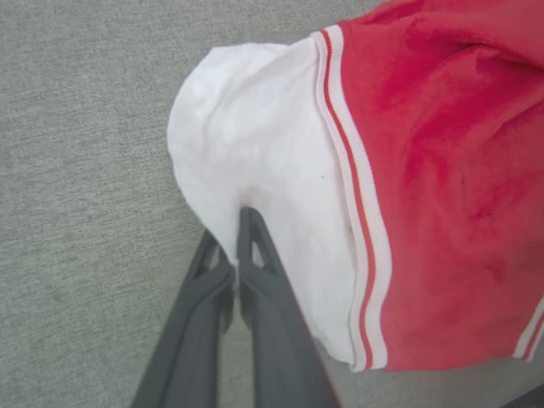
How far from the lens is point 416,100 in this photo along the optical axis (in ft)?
0.629

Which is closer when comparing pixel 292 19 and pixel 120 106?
pixel 120 106

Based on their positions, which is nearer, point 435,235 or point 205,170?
point 205,170

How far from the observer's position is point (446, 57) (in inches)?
7.97

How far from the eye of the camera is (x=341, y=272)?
0.175m

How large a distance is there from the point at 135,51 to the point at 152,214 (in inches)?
3.29

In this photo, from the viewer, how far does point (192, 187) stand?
0.142 m

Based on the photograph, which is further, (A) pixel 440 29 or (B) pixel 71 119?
(A) pixel 440 29

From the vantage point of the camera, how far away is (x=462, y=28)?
19.7 cm

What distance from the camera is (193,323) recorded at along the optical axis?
0.228 ft

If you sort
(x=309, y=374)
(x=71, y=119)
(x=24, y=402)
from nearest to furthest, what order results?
(x=309, y=374)
(x=24, y=402)
(x=71, y=119)

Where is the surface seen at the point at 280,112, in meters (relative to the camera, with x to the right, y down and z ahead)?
(0.004, -0.044, 0.172)

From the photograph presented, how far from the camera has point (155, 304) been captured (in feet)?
0.512

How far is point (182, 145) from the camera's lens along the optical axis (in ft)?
0.495

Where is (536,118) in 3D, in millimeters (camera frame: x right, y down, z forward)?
(159, -52, 219)

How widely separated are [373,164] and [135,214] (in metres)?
0.114

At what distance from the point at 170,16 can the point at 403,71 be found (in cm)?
12.7

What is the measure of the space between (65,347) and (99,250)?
41 mm

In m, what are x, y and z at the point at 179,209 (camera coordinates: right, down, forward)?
(-0.042, 0.002, 0.165)

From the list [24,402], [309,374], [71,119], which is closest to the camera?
[309,374]

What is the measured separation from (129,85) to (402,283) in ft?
0.536

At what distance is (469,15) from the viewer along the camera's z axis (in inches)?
8.03

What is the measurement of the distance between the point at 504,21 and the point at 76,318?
271 millimetres
